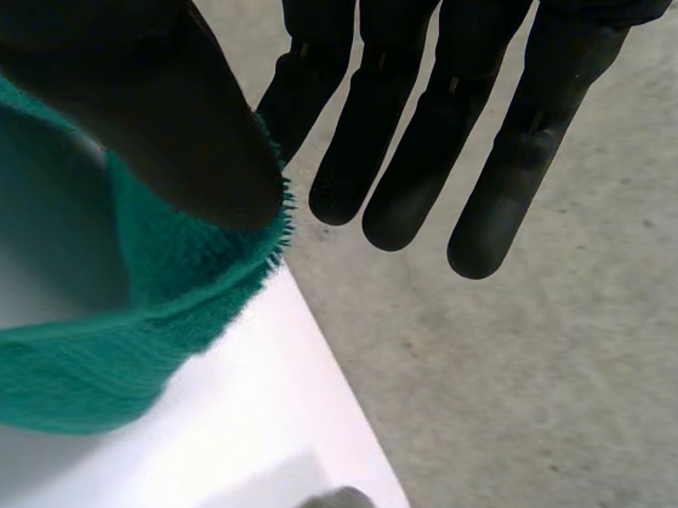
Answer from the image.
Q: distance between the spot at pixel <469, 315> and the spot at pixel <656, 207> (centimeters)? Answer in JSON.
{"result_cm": 25.8}

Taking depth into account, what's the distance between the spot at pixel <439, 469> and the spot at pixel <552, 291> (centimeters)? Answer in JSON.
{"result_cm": 30.1}

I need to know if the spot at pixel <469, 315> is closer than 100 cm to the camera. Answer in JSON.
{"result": true}

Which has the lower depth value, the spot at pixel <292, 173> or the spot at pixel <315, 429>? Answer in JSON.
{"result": "spot at pixel <315, 429>"}

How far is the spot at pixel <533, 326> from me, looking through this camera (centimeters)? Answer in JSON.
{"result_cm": 63.0}

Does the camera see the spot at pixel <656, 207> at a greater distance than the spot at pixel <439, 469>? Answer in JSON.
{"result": false}

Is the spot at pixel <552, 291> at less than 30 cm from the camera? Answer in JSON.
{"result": false}

